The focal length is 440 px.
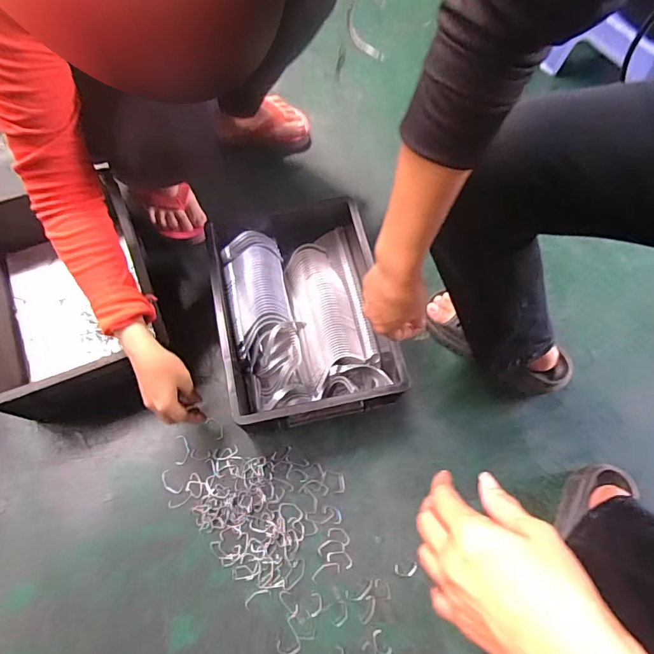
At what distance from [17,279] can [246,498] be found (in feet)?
1.72

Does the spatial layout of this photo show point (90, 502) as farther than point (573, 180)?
Yes

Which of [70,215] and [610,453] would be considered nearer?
[70,215]

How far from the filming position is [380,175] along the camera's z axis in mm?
908

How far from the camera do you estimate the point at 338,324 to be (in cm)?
68.6

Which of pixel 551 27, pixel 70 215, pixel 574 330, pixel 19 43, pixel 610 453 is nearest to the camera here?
pixel 551 27

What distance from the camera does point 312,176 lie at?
87.5 centimetres

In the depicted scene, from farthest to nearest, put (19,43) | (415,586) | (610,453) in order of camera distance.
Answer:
(610,453)
(415,586)
(19,43)

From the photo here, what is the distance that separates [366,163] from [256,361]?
0.50 metres

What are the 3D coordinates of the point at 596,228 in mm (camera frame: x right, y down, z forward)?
(267, -98, 436)

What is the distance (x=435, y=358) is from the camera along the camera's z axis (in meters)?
0.75

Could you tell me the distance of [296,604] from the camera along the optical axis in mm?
602

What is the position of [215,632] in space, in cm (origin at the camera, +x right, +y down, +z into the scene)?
(-14.7, 40.5, 58.5)

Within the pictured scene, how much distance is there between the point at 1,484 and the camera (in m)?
0.65

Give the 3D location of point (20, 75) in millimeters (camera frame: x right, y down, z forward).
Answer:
(-297, -244, 427)

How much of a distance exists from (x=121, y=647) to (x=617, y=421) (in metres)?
0.80

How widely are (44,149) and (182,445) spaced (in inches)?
16.97

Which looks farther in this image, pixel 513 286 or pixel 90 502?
pixel 90 502

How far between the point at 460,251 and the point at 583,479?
0.40 metres

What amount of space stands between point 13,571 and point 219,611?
291 millimetres

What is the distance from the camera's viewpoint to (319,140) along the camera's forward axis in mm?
919

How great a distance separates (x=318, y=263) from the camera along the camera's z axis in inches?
28.56

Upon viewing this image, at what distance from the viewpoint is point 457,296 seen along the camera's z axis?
537mm
